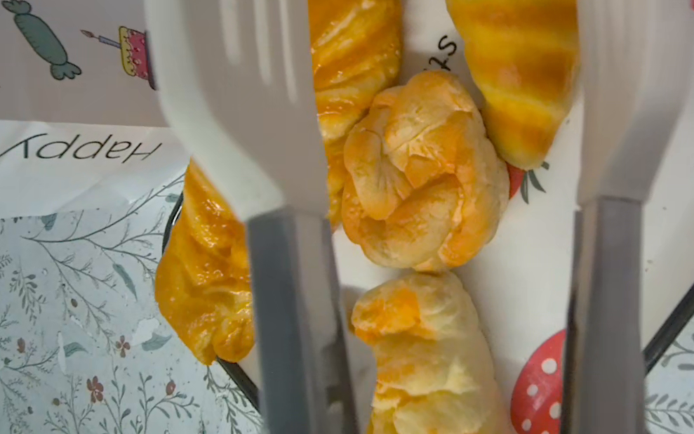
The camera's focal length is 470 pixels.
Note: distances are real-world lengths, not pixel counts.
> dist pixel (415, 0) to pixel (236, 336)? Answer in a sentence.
distance from pixel (415, 0) to pixel (236, 336) is roughly 0.203 m
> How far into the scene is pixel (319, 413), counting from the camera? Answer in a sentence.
Pixel (319, 413) is at a depth of 0.068 m.
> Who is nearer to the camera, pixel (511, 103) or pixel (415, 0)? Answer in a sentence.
Looking at pixel (511, 103) and pixel (415, 0), the camera sits closer to pixel (511, 103).
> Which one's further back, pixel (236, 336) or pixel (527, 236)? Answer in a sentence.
In this photo, of pixel (236, 336) and pixel (527, 236), the more distant one is pixel (236, 336).
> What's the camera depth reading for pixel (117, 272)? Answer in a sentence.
Pixel (117, 272) is at a depth of 0.414 m.
